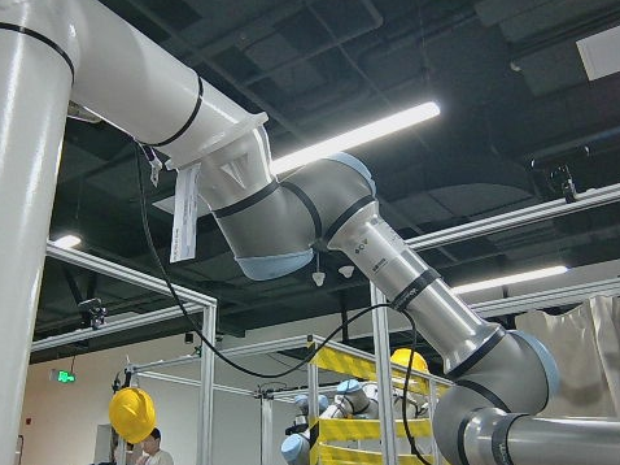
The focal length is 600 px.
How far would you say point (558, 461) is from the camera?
61.3 cm

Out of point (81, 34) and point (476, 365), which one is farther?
point (476, 365)

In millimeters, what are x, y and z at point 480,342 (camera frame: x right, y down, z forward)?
(227, 147, 811)

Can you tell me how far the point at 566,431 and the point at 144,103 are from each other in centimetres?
61.0

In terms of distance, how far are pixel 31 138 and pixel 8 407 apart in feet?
0.844

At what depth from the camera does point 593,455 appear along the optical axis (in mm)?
586

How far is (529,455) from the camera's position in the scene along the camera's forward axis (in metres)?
0.642

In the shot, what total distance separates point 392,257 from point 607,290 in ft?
4.105

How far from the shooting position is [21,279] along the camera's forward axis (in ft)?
1.763

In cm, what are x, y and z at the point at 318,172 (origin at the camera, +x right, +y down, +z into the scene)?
(1.3, -9.6, 96.1)

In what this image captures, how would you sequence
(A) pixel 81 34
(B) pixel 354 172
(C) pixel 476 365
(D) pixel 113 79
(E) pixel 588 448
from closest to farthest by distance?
(E) pixel 588 448 < (A) pixel 81 34 < (D) pixel 113 79 < (C) pixel 476 365 < (B) pixel 354 172

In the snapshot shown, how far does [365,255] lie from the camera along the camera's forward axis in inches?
36.44

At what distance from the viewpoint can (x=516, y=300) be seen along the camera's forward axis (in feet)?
6.698

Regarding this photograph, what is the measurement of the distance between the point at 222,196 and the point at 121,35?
0.270 metres

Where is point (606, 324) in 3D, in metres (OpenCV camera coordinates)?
(0.877, 0.273, 1.821)

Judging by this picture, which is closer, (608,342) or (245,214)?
(245,214)

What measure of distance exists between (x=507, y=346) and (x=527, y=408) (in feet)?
0.267

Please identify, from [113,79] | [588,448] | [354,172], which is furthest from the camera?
[354,172]

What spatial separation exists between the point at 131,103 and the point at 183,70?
0.097 metres

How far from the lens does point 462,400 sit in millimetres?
768

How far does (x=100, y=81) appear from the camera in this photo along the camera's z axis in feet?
2.303

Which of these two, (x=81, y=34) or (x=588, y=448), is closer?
(x=588, y=448)

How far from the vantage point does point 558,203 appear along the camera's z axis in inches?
57.00
